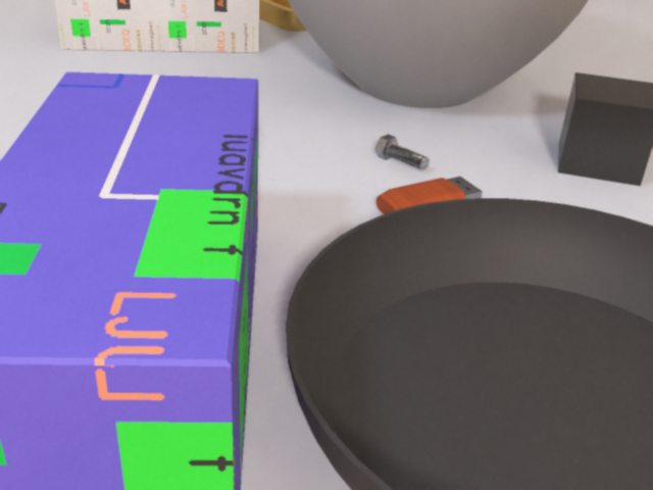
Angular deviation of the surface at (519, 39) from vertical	30 degrees
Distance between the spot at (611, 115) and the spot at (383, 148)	3.6 inches
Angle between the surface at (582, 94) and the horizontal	2 degrees
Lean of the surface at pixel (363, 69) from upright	43 degrees
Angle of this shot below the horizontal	32 degrees
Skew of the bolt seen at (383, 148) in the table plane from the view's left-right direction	45 degrees
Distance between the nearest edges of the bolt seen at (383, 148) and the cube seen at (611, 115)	2.2 inches
